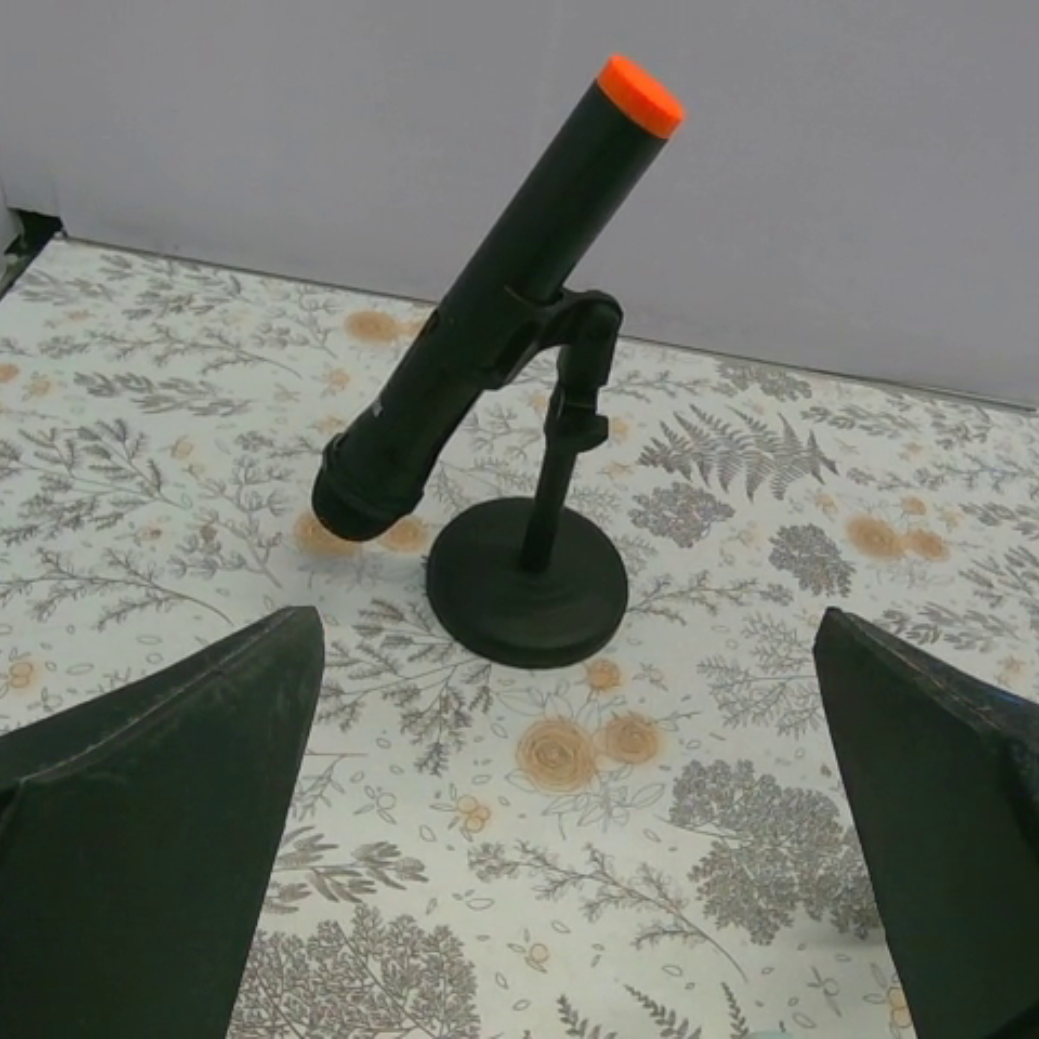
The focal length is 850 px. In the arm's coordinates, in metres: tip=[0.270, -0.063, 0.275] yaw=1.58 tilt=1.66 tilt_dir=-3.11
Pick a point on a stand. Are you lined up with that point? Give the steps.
Stand: at (524, 574)
Going straight down, the gripper lands at: (416, 1028)
Offset right in the image ≈ 0.026 m
Offset up in the image ≈ 0.220 m
Image right, in the arm's axes = (cos(yaw), sin(yaw)) = (cos(1.58), sin(1.58)) = (-0.009, 1.000)
Image up, in the arm's axes = (-sin(yaw), cos(yaw)) = (-1.000, -0.009)
Move = offset right × image right + offset up × image up = 0.026 × (-0.009, 1.000) + 0.220 × (-1.000, -0.009) = (-0.220, 0.024) m
Goal = tip + move = (0.270, -0.063) + (-0.220, 0.024) = (0.050, -0.039) m
Length of the move = √((-0.220)² + 0.024²) = 0.221 m
Lined up (within 0.02 m)? 0.221 ≥ 0.02, so no
